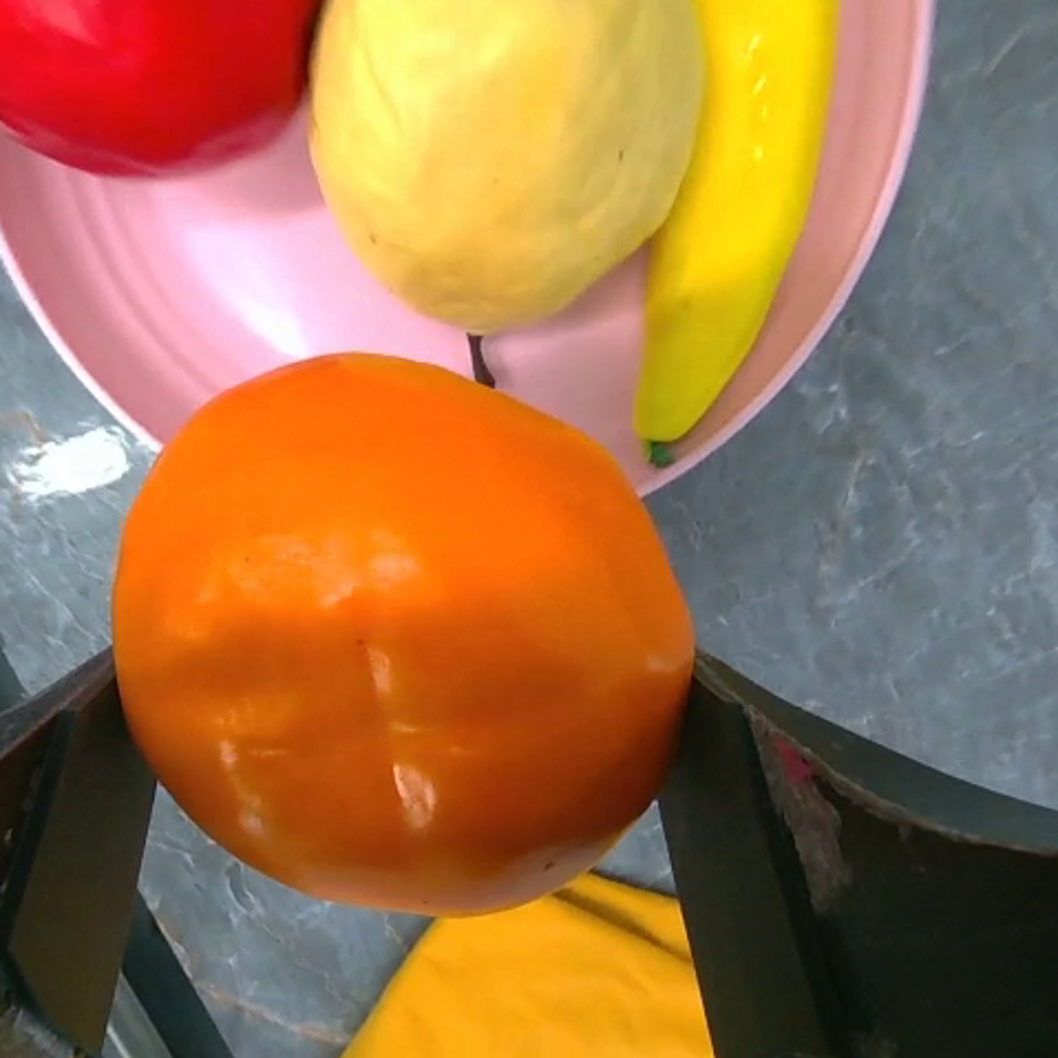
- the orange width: 7.5 cm
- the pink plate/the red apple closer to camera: The red apple
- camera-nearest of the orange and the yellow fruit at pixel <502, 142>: The orange
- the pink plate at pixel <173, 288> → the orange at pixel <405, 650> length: 14.6 cm
